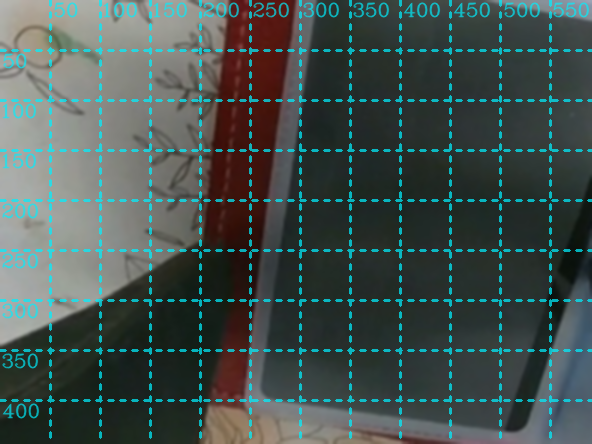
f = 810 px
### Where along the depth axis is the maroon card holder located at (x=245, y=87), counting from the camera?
5.8in

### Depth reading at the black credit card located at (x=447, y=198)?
5.8in

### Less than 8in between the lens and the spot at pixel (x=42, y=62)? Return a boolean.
true

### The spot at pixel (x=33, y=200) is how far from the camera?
6.6in

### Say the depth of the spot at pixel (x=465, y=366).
6.4in

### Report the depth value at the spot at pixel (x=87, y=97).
6.1in

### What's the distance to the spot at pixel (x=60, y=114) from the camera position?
6.2in

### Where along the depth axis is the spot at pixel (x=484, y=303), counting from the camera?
6.1in

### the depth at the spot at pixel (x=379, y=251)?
6.0in

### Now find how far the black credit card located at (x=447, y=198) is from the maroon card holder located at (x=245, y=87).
1.6in

